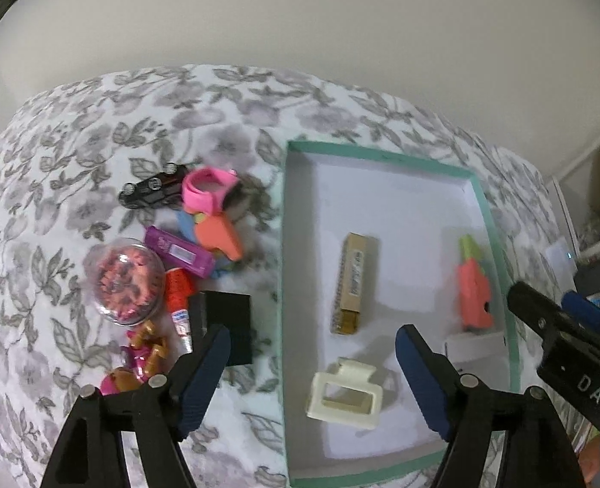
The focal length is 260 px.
The orange toy seen at (x=475, y=292) from the gold harmonica seen at (x=353, y=284), distance (mm)? Number only.

125

What distance is the orange toy seen at (x=475, y=292) from the camera at (mm)? Number only.

205

Depth estimate for the cream hair clip seen at (x=344, y=395), please. Use mm. Number only.

179

camera to pixel (x=338, y=43) distance pls
Use mm. Number only.

306

